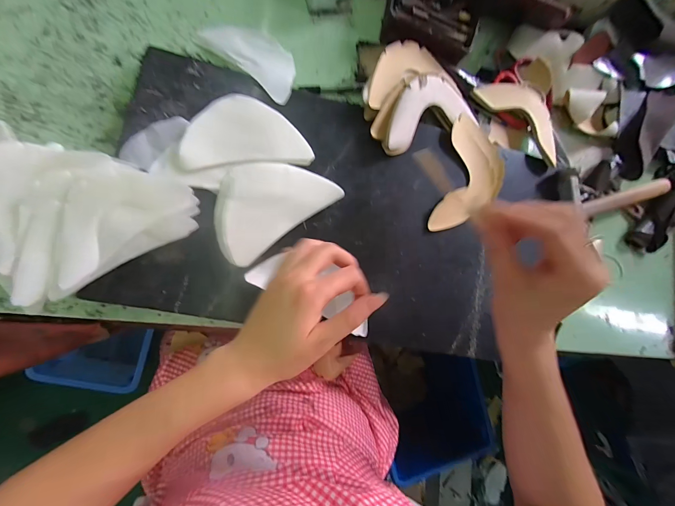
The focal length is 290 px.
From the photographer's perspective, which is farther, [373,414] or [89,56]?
[373,414]

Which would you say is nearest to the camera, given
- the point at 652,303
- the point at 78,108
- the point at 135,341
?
the point at 78,108

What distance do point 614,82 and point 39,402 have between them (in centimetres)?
156.5

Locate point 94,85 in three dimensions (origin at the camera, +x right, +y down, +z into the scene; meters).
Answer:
(-0.294, -0.203, 0.355)

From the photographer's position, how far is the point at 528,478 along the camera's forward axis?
0.297m

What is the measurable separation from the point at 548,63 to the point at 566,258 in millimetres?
428

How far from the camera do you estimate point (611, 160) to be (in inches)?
18.72

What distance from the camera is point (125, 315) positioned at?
0.341 meters

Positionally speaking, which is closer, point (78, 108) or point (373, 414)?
point (78, 108)

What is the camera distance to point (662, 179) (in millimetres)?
497

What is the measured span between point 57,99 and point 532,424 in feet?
2.053

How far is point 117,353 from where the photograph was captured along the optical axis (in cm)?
99.0

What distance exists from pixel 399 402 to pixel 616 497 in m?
1.070

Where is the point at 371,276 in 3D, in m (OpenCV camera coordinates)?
(0.043, 0.030, 0.372)

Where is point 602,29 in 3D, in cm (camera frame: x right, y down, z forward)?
(40.7, -34.4, 45.1)

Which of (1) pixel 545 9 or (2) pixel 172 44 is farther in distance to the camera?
(1) pixel 545 9

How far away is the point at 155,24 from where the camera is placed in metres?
0.377

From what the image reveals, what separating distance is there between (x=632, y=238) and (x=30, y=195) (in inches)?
32.43

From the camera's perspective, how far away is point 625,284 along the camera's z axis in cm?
57.4

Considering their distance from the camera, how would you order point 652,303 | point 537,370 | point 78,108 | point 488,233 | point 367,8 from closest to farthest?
point 488,233, point 537,370, point 78,108, point 367,8, point 652,303

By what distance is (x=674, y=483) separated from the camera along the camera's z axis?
65.5 cm

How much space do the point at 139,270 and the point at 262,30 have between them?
13.90 inches

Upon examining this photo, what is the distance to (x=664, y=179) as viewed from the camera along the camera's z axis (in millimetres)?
497
